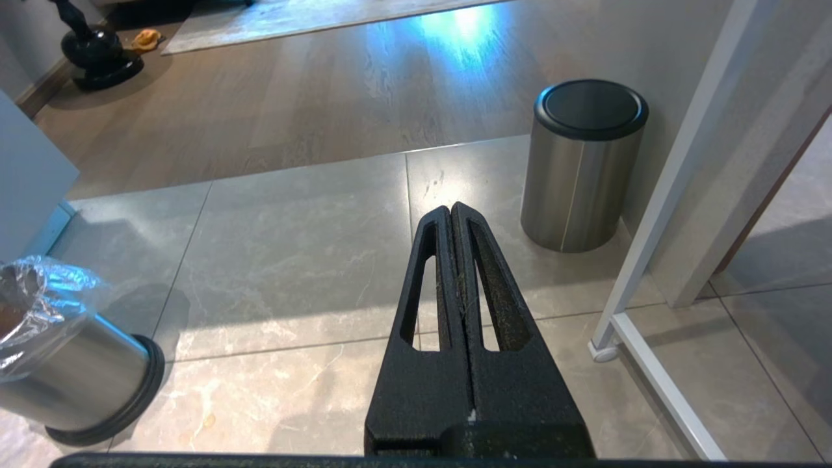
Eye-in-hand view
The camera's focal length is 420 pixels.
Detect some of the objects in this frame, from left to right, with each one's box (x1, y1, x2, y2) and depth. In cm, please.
clear plastic bag: [0, 256, 105, 384], 64.5 cm
stainless steel trash can: [0, 315, 164, 446], 73.0 cm
white cabinet: [0, 92, 79, 262], 104.2 cm
black glossy statue: [49, 0, 144, 90], 168.9 cm
orange object: [131, 29, 162, 54], 195.4 cm
stainless steel trash can: [521, 79, 649, 252], 72.6 cm
white metal frame: [589, 0, 776, 460], 31.3 cm

